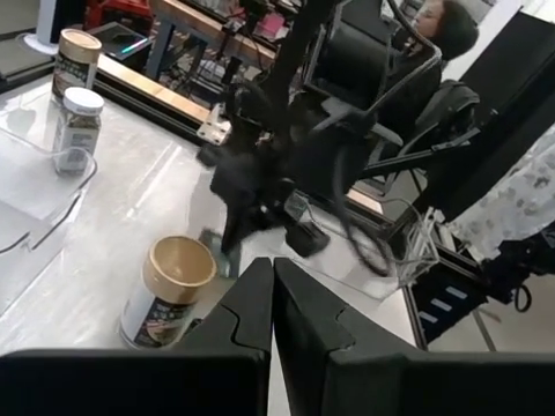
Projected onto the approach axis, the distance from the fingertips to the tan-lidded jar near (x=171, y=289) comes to 16.4cm.
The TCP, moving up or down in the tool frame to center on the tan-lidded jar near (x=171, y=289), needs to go 10.6cm down.
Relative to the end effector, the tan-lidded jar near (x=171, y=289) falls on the left.
